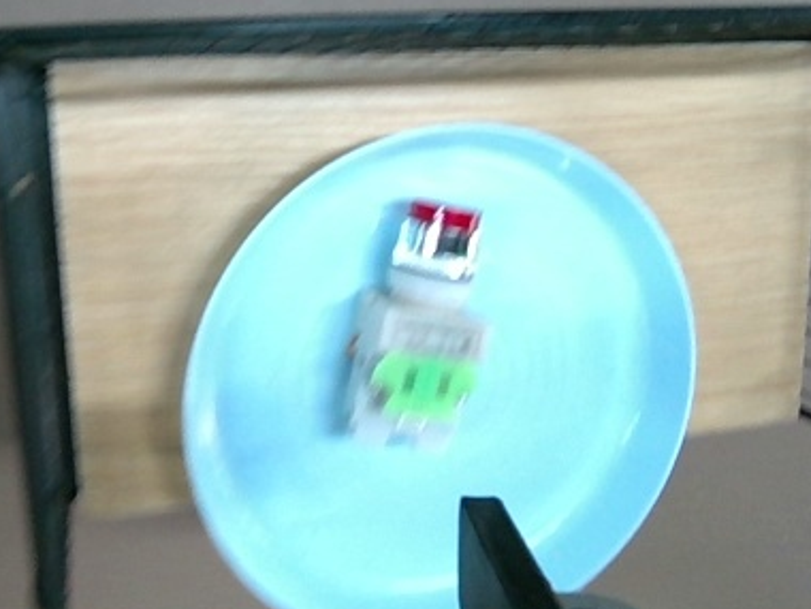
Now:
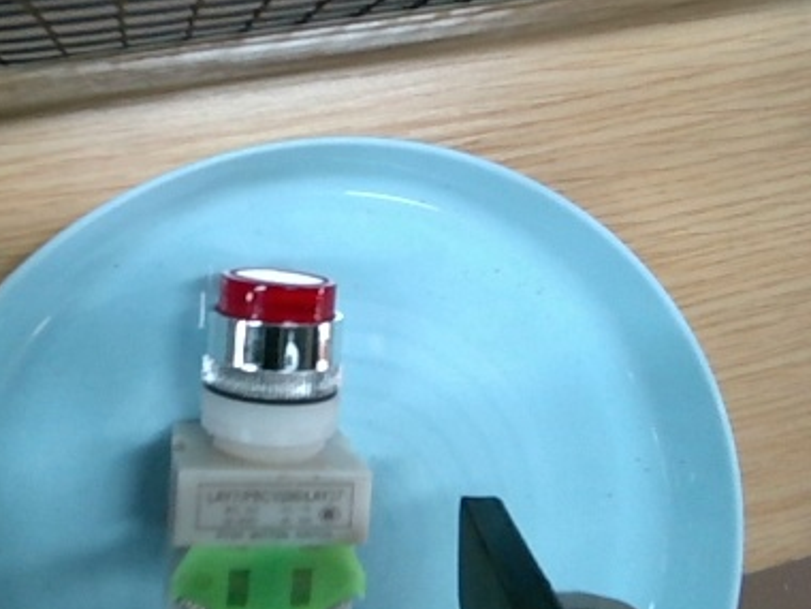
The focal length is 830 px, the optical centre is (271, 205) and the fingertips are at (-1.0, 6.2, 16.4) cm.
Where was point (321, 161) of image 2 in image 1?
[474, 138]
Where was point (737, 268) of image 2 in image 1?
[710, 238]
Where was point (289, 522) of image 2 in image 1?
[443, 347]
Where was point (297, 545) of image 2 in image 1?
[445, 360]
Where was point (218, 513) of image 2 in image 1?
[406, 336]
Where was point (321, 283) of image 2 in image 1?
[474, 211]
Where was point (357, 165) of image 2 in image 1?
[495, 143]
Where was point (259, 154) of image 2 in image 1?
[443, 129]
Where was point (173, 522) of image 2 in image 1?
[374, 340]
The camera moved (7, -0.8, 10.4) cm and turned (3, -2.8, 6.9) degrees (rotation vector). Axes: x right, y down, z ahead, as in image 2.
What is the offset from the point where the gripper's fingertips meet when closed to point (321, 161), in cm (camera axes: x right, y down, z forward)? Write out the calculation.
In image 1: (474, 138)
Lens distortion: small
Without the rotation = (474, 138) rotated by (-3, 2.8, -6.9) degrees = (510, 154)
Shift in x = 510 − 321 = 189 px
Pixels from centre = 510 − 271 = 239 px
Depth = (focal length × move right − pixels from centre × move ahead) / shift = (830 × 7 − 239 × 10.4) / 189 = (5810 − 2485.6) / 189 = 3324.4 / 189 = 17.6 cm
Right of the camera = (x − centre x) × depth / focal length = (321 − 271) × 17.6 / 830 = 1.1 cm
Down from the camera = (y − centre y) × depth / focal length = (161 − 205) × 17.6 / 830 = -0.9 cm
From the fingertips = (right, down, depth) − fingertips = (1.1, -0.9, 17.6) − (-1.0, 6.2, 16.4) = (2.1, -7.1, 1.2) cm
Between the fingers? no
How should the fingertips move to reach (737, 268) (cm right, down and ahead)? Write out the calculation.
In image 1: (710, 238)
Lens distortion: small
Without the rotation = (710, 238) rotated by (-3, 2.8, -6.9) degrees = (768, 226)
Shift in y = 226 − 268 = -42 px
Pixels from centre = 226 − 205 = 21 px
Depth = (focal length × move down − pixels from centre × move ahead) / shift = (830 × (-0.8) − 21 × 10.4) / (-42) = (-664 − 218.4) / (-42) = -882.4 / (-42) = 21.0 cm
Right of the camera = (x − centre x) × depth / focal length = (737 − 271) × 21.0 / 830 = 11.8 cm
Down from the camera = (y − centre y) × depth / focal length = (268 − 205) × 21.0 / 830 = 1.6 cm
From the fingertips = (right, down, depth) − fingertips = (11.8, 1.6, 21.0) − (-1.0, 6.2, 16.4) = (12.8, -4.6, 4.6) cm
Between the fingers? no
